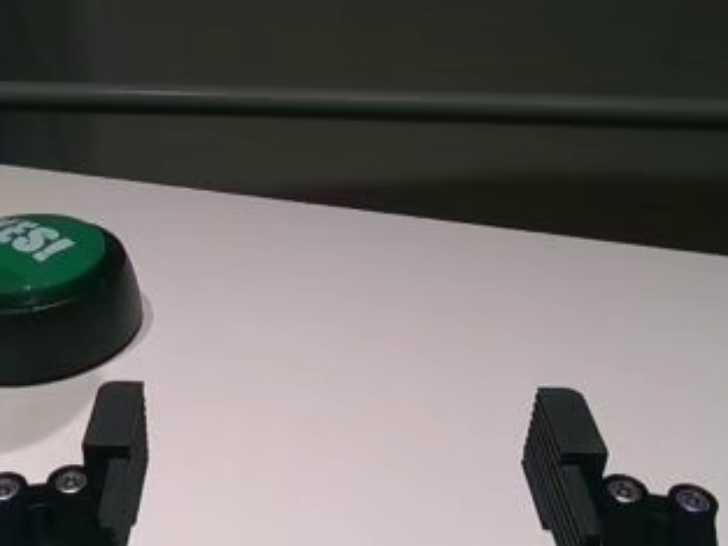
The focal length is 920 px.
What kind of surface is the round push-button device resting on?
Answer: A plain, pale tabletop
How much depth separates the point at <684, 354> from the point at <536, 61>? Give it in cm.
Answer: 53 centimeters.
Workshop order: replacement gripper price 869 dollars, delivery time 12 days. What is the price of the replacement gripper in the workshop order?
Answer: 869 dollars
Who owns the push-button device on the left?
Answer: The photo can't tell us who owns it.
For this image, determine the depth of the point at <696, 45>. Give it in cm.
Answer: 88 centimeters.
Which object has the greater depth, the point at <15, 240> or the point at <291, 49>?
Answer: The point at <291, 49>.
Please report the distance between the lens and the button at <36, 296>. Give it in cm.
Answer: 32 centimeters.
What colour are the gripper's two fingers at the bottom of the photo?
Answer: The gripper's fingers are black.
